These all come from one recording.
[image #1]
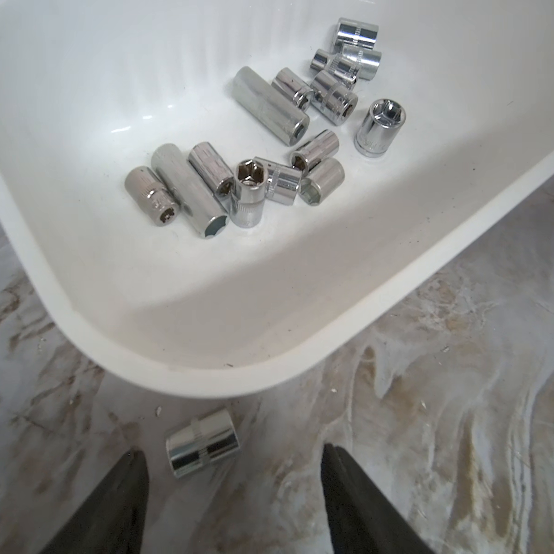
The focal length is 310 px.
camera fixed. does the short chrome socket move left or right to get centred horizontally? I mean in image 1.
left
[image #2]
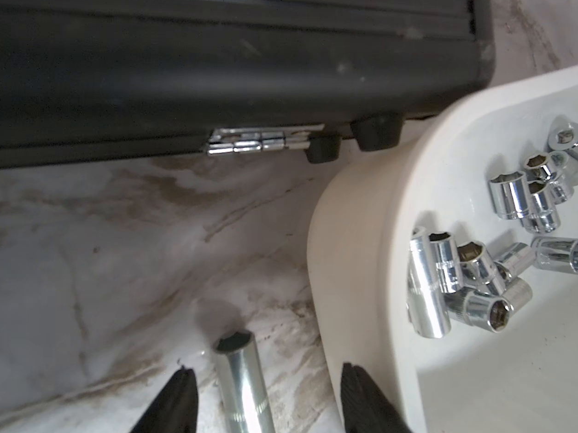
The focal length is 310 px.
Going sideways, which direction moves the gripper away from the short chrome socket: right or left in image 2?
left
